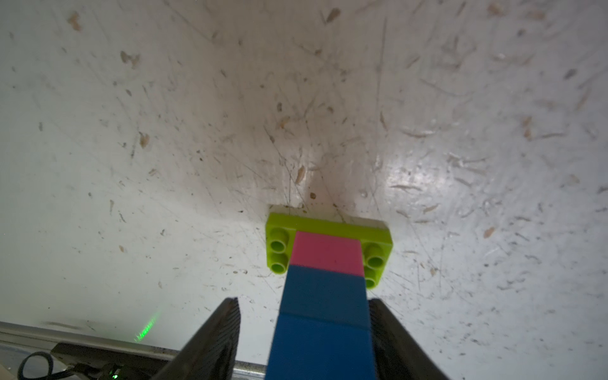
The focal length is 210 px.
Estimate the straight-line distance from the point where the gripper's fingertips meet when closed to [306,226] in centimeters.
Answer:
3.5

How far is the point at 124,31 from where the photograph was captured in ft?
0.256

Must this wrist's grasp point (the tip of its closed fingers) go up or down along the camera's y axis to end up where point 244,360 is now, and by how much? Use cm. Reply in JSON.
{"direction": "down", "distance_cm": 11.7}

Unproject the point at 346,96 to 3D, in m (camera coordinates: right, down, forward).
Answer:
(0.016, -0.033, 0.079)

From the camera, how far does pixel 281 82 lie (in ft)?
0.261

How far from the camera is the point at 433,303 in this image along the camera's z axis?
13.3 cm

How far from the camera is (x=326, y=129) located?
86 mm

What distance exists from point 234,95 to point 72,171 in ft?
0.358

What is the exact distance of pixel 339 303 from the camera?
0.252 ft

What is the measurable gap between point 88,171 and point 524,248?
9.00 inches

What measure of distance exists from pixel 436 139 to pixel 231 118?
0.273 ft

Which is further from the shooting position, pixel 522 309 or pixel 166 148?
pixel 522 309

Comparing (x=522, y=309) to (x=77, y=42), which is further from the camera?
(x=522, y=309)

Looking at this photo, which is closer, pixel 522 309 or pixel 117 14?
pixel 117 14

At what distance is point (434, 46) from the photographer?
0.068 meters

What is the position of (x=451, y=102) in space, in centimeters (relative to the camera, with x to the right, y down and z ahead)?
(5.3, -2.9, 7.5)

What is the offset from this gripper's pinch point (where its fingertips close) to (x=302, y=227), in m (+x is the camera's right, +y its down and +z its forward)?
(0.000, -0.033, 0.010)

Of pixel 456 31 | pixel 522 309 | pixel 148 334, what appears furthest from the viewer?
pixel 148 334

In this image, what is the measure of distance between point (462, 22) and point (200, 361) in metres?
0.123

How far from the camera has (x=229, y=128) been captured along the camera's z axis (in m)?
0.092

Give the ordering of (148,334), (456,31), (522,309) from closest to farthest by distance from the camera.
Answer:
(456,31), (522,309), (148,334)

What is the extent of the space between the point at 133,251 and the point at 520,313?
253mm

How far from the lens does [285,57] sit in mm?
75

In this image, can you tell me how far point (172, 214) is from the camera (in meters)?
0.125

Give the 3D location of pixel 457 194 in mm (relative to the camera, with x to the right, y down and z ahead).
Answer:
(68, 2, 93)

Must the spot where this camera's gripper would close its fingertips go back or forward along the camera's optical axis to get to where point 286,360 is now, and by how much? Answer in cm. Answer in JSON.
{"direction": "back", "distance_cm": 3.2}

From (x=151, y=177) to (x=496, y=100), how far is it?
0.154 metres
